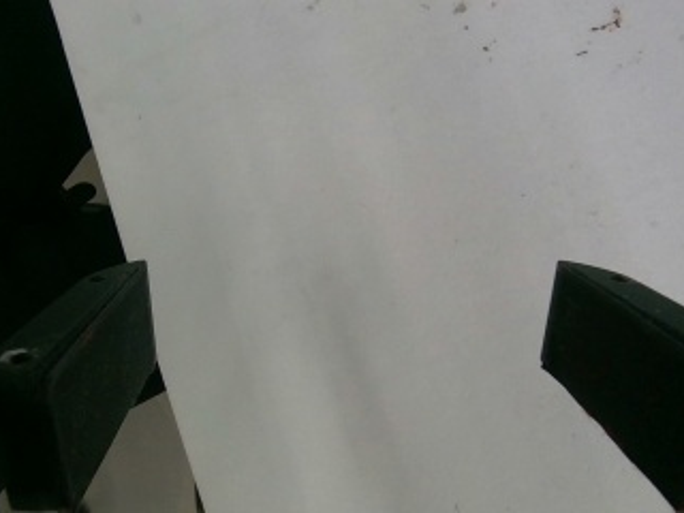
(1) In this picture, how far from the camera is the spot at x=129, y=84? A rough figure will do.
Solution: Roughly 216 mm.
(2) Can you tell how far the spot at x=591, y=462 is from the camera? A rough figure will do.
Solution: Roughly 194 mm.
(3) distance from camera to the spot at x=178, y=195? A rough figure will do.
Solution: Roughly 210 mm.
